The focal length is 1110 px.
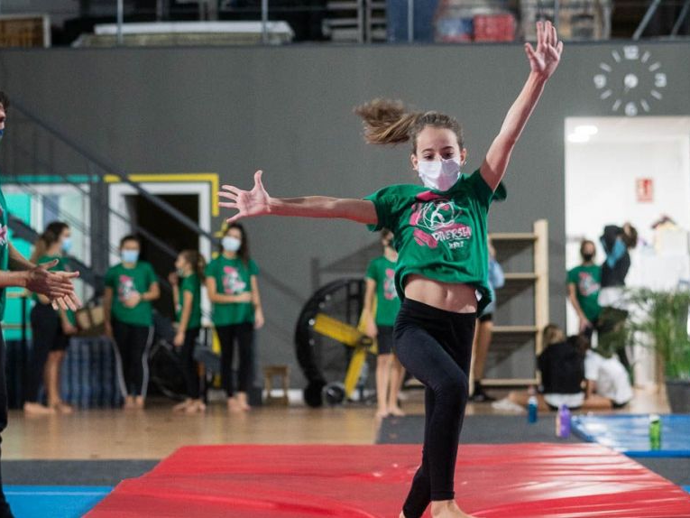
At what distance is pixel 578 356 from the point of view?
9148 mm

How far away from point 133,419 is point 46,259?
1.49 meters

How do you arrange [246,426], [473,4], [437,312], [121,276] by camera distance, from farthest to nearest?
[473,4]
[121,276]
[246,426]
[437,312]

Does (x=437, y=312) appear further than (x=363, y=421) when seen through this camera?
No

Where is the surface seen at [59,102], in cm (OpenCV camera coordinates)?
(-295, -162, 1149)

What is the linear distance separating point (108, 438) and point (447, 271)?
15.1 ft

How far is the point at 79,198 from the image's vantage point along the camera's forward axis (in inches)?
450

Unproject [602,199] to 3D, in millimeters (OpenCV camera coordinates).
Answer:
(3450, -790, 14835)

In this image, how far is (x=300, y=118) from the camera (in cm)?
1158

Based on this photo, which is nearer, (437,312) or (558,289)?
(437,312)

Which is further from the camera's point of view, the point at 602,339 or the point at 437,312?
the point at 602,339

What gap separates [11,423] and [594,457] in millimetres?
5183

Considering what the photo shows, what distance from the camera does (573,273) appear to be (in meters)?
11.1

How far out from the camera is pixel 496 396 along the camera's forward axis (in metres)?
11.1

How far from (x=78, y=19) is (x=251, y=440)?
6.80 meters

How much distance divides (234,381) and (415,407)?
1.70 metres

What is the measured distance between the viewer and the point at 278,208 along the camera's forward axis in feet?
11.8

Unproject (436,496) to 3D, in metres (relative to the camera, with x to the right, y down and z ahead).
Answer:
(0.29, 0.75, 3.51)

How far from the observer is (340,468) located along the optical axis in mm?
4793

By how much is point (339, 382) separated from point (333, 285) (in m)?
1.04

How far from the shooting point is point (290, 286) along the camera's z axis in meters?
11.4

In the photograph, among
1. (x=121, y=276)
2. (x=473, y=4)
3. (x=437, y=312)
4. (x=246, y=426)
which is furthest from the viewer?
(x=473, y=4)

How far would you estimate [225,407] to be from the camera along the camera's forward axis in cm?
1013
